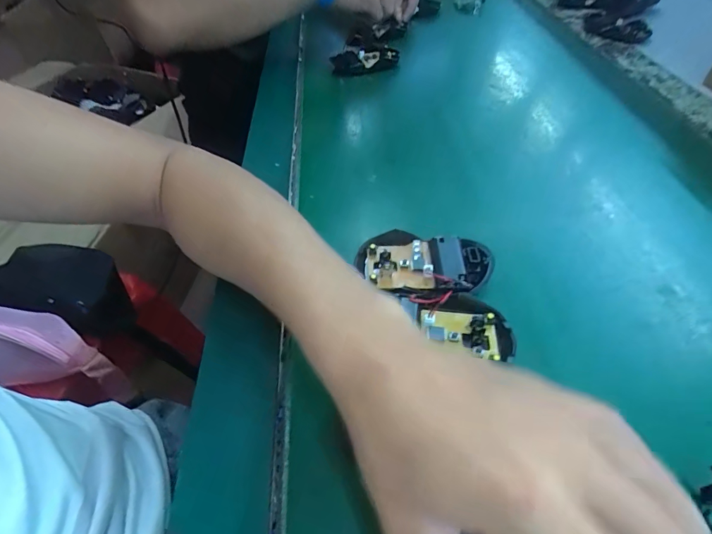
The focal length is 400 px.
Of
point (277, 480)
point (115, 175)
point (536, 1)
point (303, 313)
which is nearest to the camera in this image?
point (303, 313)

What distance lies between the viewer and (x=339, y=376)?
0.16m

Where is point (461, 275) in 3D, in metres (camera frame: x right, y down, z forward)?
(0.073, 0.006, 0.278)

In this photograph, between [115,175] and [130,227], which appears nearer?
[115,175]

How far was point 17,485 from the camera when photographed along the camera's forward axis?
0.820ft

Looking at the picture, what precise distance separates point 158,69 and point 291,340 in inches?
63.45

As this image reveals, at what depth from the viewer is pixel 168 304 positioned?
70.2cm

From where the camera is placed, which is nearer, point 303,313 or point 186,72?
point 303,313

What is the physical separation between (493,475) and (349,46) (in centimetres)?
61.0

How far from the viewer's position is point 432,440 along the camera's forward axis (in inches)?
5.31

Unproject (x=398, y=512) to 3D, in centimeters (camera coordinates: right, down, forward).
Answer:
(1.5, 8.6, 14.0)

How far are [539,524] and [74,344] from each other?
61.1cm

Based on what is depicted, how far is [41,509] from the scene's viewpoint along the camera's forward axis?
25.5 cm

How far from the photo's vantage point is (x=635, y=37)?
558 millimetres

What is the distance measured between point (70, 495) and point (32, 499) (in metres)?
0.02

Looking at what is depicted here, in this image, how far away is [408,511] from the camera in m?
0.14

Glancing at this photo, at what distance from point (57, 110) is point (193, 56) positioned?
484mm

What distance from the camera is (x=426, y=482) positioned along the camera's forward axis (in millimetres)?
133

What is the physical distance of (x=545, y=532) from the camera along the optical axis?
0.11 m

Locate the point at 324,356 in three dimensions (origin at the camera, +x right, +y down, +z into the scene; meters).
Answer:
(-0.013, 0.038, 0.168)

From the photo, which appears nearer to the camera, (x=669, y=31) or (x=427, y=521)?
(x=427, y=521)

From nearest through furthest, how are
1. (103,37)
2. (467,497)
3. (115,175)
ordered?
(467,497) < (115,175) < (103,37)

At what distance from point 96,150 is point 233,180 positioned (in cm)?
7.9
